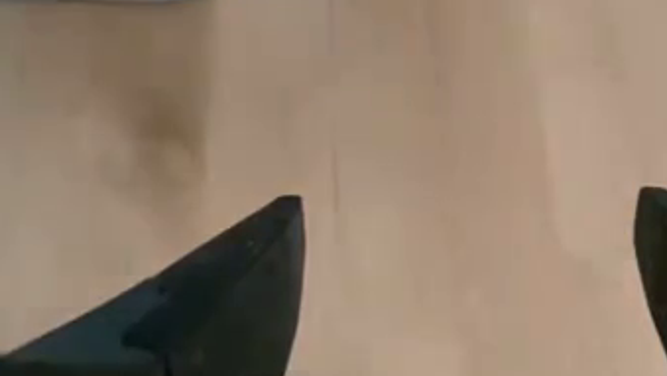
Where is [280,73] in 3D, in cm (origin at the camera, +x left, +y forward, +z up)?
(2.0, 25.4, 4.5)

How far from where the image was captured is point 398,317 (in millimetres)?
235

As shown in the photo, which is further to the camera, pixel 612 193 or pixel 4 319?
pixel 612 193

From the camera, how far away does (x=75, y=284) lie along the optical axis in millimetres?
221

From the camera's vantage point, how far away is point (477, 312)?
241mm

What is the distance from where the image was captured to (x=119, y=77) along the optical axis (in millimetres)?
243

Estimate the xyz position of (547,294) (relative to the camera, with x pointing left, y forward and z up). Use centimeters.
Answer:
(-8.4, 24.7, -4.1)

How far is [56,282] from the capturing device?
8.67 inches

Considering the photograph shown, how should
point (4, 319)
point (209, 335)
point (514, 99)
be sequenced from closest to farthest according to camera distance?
point (209, 335)
point (4, 319)
point (514, 99)

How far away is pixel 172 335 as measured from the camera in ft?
0.218

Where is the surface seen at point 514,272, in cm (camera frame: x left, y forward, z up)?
(-7.1, 24.8, -3.3)

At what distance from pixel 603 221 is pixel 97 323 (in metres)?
0.235

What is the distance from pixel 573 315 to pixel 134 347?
0.711ft

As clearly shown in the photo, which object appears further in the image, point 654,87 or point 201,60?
point 654,87

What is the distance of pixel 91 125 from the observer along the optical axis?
23.6 centimetres

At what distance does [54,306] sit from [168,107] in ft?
0.251

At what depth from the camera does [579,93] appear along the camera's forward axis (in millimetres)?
277

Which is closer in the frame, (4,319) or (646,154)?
(4,319)

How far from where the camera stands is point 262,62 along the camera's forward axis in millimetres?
255

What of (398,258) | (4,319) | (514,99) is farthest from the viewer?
(514,99)

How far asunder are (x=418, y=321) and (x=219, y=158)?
9.3 centimetres

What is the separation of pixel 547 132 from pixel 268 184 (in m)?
0.121

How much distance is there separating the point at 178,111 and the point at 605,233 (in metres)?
0.177
